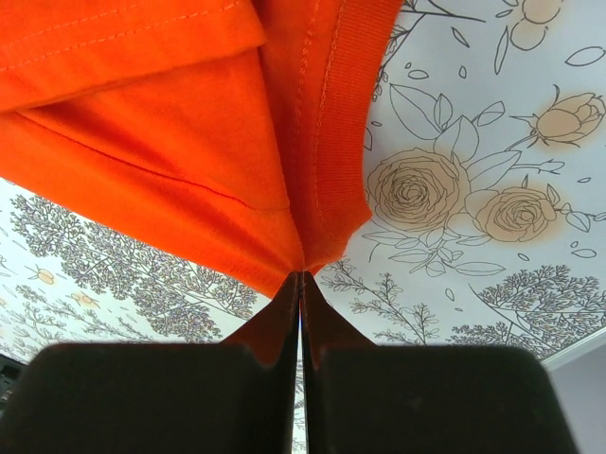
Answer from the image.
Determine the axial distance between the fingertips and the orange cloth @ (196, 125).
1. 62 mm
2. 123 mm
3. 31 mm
3

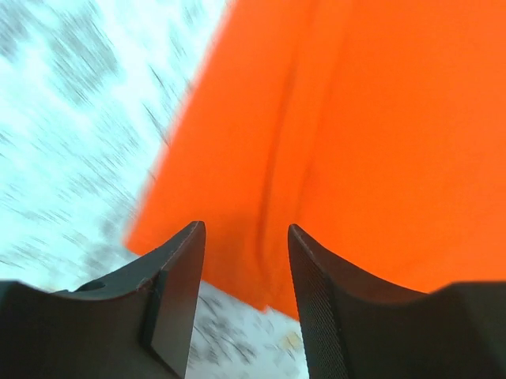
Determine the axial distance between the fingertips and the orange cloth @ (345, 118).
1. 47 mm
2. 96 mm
2

